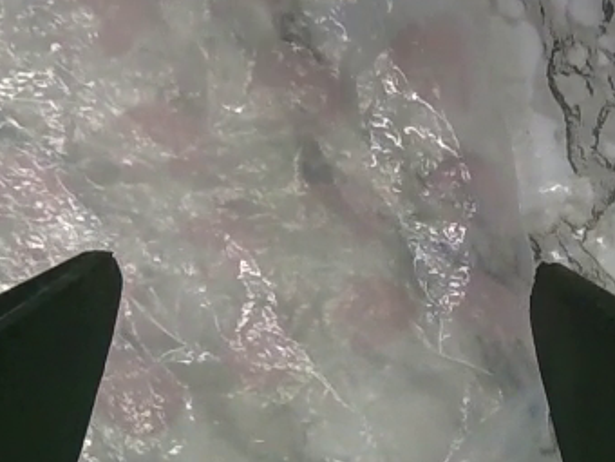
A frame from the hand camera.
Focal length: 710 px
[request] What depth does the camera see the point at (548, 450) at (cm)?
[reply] 25.8
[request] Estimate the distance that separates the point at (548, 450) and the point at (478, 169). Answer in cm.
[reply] 12.1
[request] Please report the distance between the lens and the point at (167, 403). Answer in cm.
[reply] 30.6
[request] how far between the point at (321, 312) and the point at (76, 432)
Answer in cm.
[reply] 12.6
